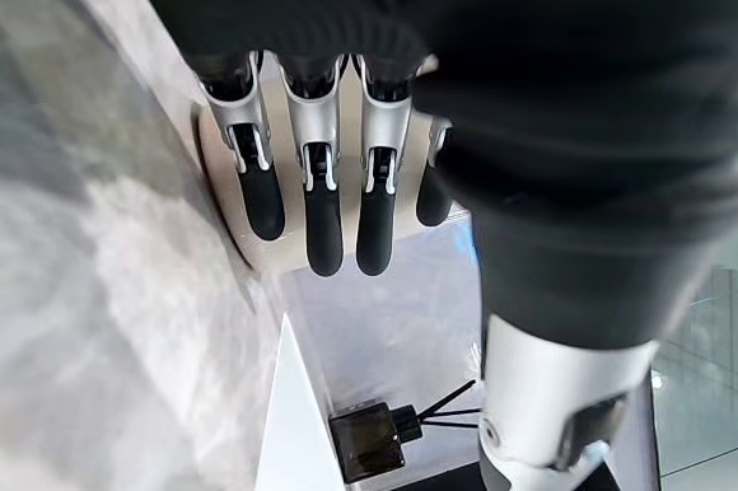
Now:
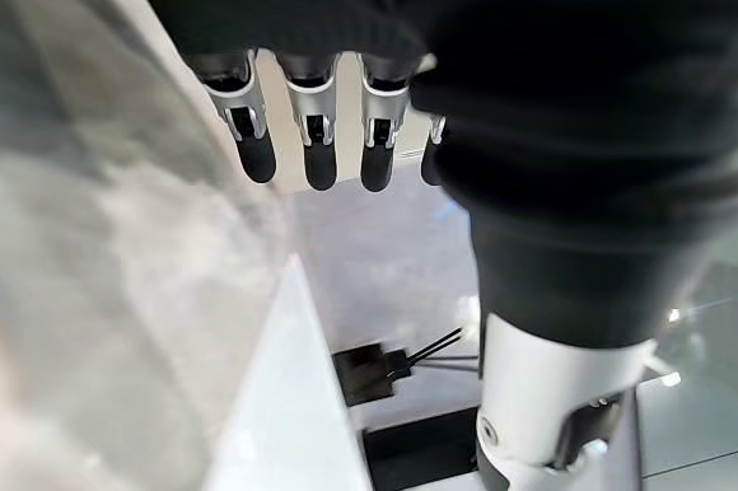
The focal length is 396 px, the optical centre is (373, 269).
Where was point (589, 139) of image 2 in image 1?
on the gripper
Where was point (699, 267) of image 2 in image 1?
on the gripper
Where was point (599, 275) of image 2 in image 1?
on the gripper
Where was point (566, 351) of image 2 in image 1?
on the gripper
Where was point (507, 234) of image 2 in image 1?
on the gripper
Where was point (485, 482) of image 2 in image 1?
on the gripper
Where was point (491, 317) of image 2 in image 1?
on the gripper
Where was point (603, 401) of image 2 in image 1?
on the gripper
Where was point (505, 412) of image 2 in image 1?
on the gripper
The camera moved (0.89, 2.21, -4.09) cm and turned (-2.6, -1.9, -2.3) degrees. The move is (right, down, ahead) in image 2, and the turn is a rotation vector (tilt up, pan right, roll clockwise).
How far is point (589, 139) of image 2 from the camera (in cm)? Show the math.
Match in image 1: it moves with the camera, so can't triangulate
Estimated depth ≈ 5.1 cm
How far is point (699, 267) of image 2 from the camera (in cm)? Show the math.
Match in image 1: it moves with the camera, so can't triangulate
Estimated depth ≈ 6.0 cm
